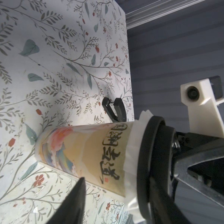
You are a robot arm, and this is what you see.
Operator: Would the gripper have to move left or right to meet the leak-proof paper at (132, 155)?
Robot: Right
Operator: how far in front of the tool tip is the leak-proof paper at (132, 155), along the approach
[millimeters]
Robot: ~10 mm
